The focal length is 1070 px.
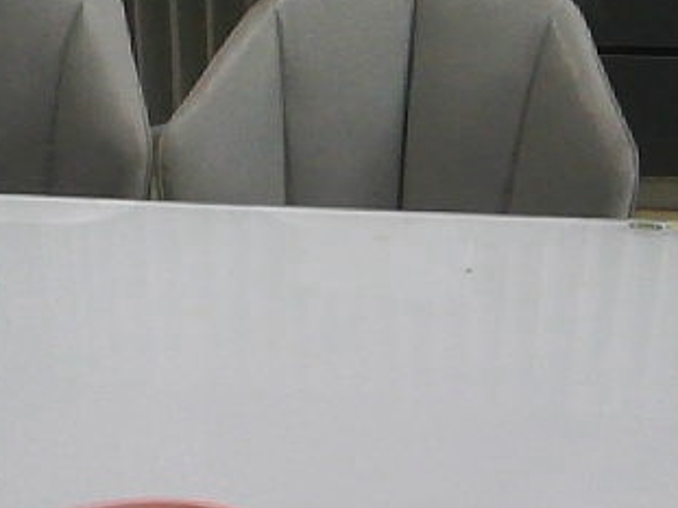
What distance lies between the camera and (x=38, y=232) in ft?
2.736

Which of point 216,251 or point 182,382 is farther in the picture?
point 216,251

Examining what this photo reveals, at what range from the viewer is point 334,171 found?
1.168 metres

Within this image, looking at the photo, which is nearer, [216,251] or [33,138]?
[216,251]

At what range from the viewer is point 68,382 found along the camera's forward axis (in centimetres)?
59.1

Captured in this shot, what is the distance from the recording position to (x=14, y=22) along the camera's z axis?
1.191m

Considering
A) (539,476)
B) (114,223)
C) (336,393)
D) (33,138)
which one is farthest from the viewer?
(33,138)

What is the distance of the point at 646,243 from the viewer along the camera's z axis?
827mm

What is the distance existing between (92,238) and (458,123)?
467 millimetres

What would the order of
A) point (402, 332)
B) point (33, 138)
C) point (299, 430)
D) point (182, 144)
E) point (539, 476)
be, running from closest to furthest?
1. point (539, 476)
2. point (299, 430)
3. point (402, 332)
4. point (182, 144)
5. point (33, 138)

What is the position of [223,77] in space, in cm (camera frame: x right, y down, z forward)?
(-12.0, -18.3, 112.4)

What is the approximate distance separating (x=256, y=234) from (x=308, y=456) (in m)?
0.340

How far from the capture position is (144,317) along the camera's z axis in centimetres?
67.9

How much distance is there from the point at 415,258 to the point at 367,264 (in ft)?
0.129

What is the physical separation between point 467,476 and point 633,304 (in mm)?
254

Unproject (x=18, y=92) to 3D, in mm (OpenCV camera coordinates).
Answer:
(-351, -176, 1182)

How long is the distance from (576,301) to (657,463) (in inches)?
8.00

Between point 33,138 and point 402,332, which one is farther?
point 33,138

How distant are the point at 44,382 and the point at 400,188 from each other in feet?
2.131

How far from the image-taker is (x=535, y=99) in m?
1.104

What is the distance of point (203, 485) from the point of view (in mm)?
494

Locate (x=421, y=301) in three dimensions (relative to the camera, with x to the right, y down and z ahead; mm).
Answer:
(55, 32, 709)

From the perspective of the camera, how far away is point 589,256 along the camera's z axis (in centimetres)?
79.4
